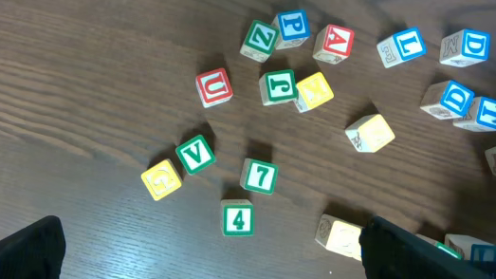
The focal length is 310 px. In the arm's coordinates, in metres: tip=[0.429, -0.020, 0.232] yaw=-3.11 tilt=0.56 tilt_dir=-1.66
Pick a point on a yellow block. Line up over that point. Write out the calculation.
Yellow block: pixel (162, 180)
Where the gripper would land: (192, 178)
Error right in the picture ≈ -0.029 m
Error up in the picture ≈ 0.000 m
Picture right, in the arm's axes = (cos(yaw), sin(yaw)) = (cos(-3.11), sin(-3.11)) = (-1.000, -0.032)
Picture up, in the arm's axes = (-sin(yaw), cos(yaw)) = (0.032, -1.000)
Move = error right × picture right + error up × picture up = -0.029 × (-1.000, -0.032) + 0.000 × (0.032, -1.000) = (0.029, 0.001) m
Goal = tip + move = (0.429, -0.020) + (0.029, 0.001) = (0.458, -0.019) m
Distance to move = √(0.029² + 0.001²) = 0.029 m
Lined up before the move (within 0.02 m)? 0.029 ≥ 0.02, so no
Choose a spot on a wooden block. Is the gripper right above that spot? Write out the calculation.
Wooden block: pixel (402, 47)
Where the gripper would land: (192, 178)
Error right in the picture ≈ 0.219 m
Error up in the picture ≈ 0.140 m
Picture right, in the arm's axes = (cos(yaw), sin(yaw)) = (cos(-3.11), sin(-3.11)) = (-1.000, -0.032)
Picture up, in the arm's axes = (-sin(yaw), cos(yaw)) = (0.032, -1.000)
Move = error right × picture right + error up × picture up = 0.219 × (-1.000, -0.032) + 0.140 × (0.032, -1.000) = (-0.215, -0.147) m
Goal = tip + move = (0.429, -0.020) + (-0.215, -0.147) = (0.214, -0.167) m
Distance to move = √((-0.215)² + (-0.147)²) = 0.260 m
Lined up (within 0.02 m)? 0.260 ≥ 0.02, so no
